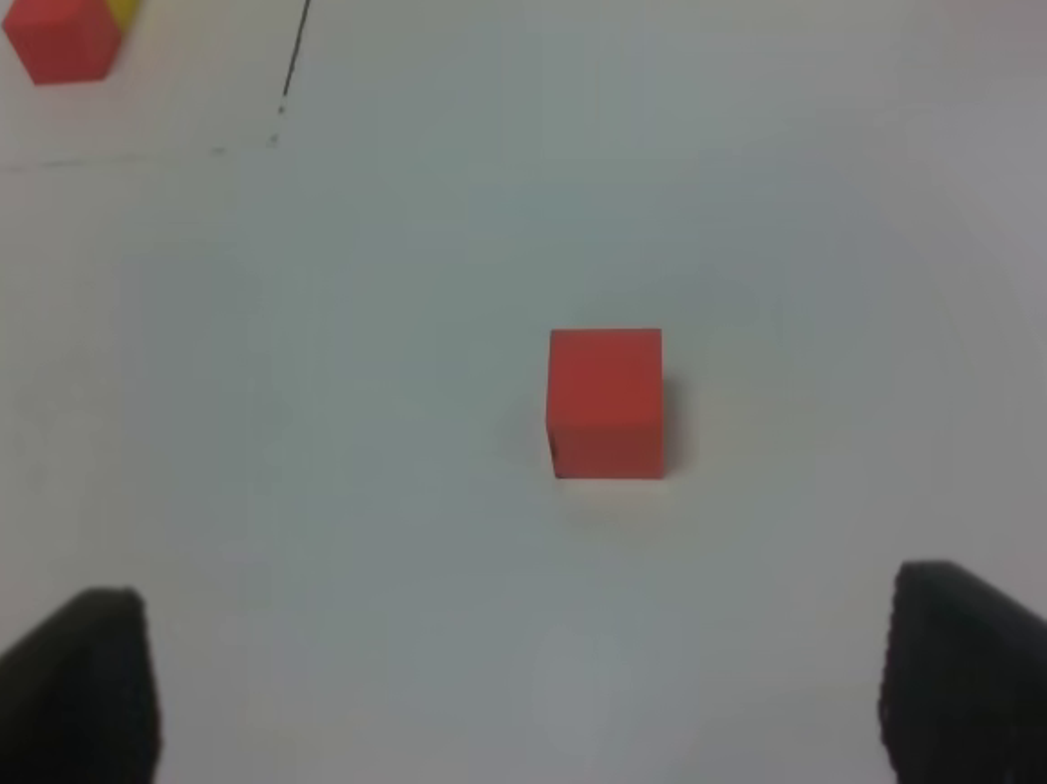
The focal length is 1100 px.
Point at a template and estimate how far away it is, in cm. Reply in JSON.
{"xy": [67, 11], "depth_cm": 56.7}
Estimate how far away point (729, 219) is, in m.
0.474
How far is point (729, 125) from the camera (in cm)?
51.0
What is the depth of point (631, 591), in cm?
37.4
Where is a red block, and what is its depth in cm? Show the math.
Pixel: (608, 401)
Edge pixels: (605, 329), (605, 479)
Size in pixels = 479 - 329 = 150 px
True size ≈ 5.4 cm
Distance = focal length × true size / size in pixels = 1100 × 5.4 / 150 = 39.6 cm
